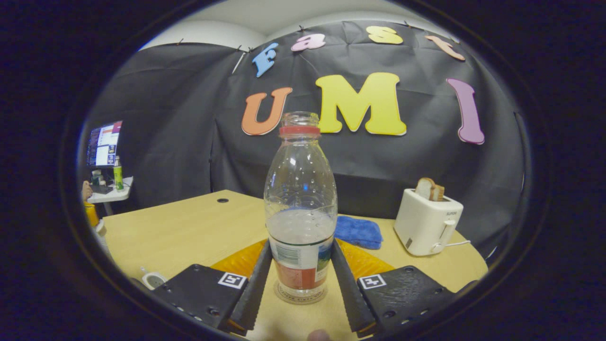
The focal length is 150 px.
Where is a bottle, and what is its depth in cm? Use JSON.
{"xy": [299, 195], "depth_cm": 9.3}
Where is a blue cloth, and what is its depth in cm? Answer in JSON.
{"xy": [358, 231], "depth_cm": 40.4}
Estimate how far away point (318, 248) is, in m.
0.10
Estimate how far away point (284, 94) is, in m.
0.66
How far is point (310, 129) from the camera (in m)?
0.10
